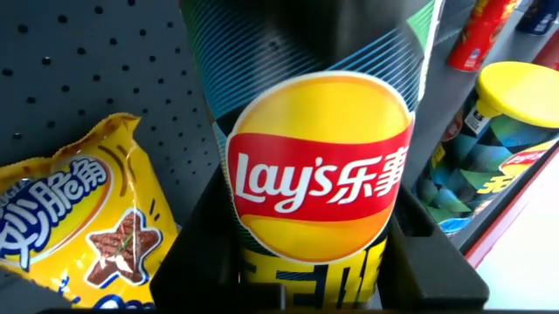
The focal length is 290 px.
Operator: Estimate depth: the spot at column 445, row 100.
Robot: 20.5 inches or so.
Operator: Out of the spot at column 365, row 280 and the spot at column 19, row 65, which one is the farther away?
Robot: My answer is the spot at column 19, row 65.
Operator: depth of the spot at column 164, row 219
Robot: Somewhere near 10.5 inches.
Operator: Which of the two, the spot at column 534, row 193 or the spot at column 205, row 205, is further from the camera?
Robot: The farther one is the spot at column 534, row 193.
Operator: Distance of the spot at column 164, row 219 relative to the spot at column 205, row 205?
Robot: Best guess: 8.2 inches.
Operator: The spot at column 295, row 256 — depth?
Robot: Around 2.7 inches.
